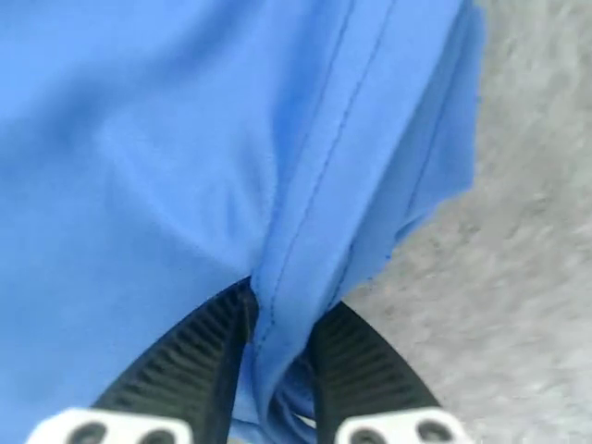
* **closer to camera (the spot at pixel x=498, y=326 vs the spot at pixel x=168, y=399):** spot at pixel x=168, y=399
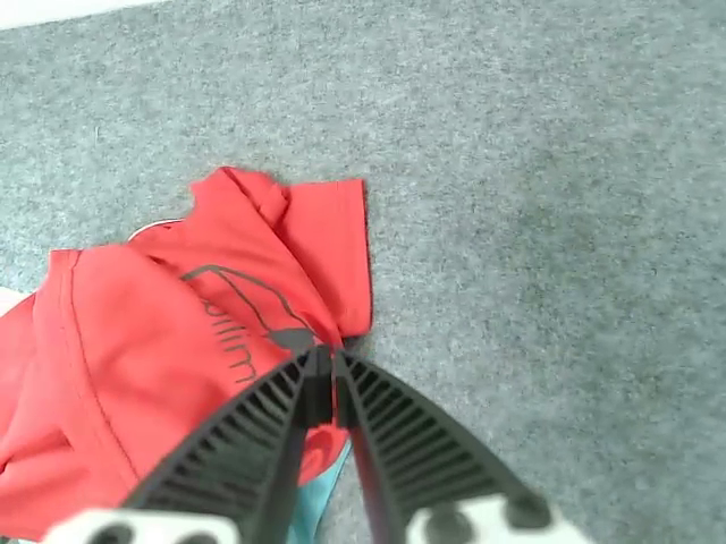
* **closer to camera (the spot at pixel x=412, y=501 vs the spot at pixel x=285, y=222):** spot at pixel x=412, y=501
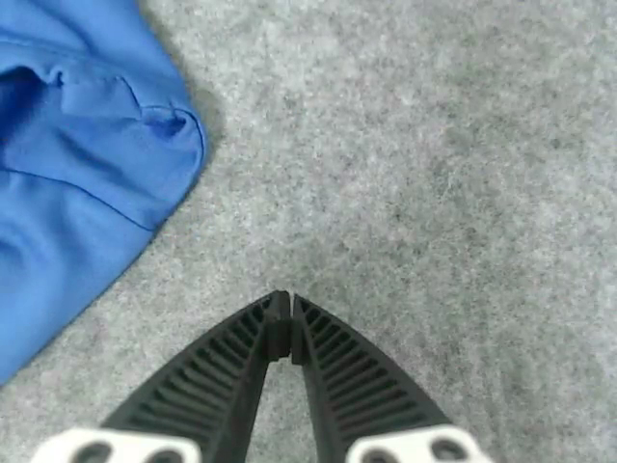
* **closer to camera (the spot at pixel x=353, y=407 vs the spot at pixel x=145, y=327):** spot at pixel x=353, y=407
